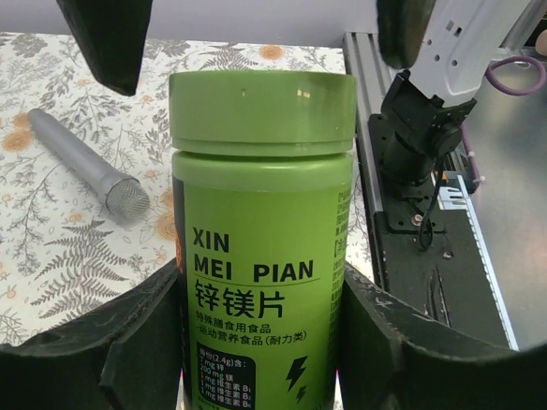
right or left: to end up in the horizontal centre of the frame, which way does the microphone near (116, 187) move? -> right
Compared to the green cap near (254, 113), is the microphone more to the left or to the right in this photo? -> left
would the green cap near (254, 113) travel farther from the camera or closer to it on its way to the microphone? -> farther
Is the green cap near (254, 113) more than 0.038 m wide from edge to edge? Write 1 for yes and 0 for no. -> 0
